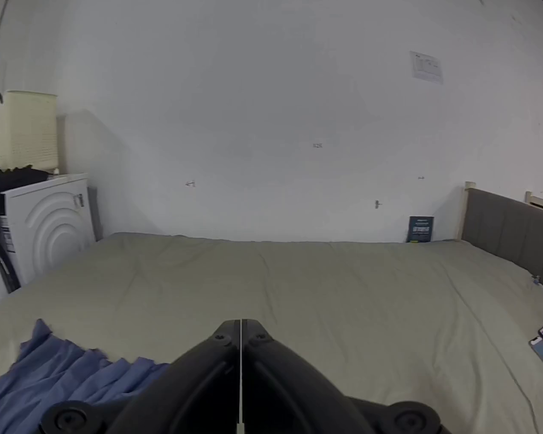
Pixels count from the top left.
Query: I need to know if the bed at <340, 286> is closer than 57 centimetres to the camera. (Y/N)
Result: N
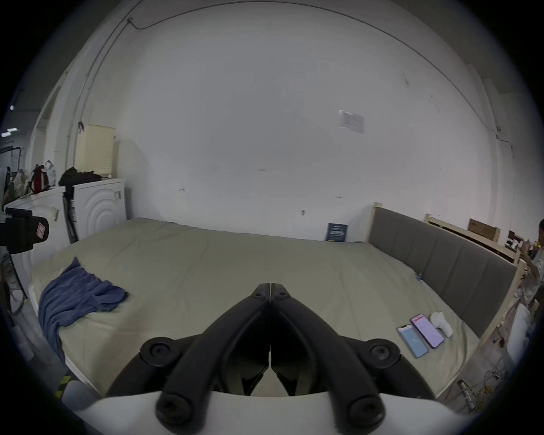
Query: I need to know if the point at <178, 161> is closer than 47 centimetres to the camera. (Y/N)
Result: N
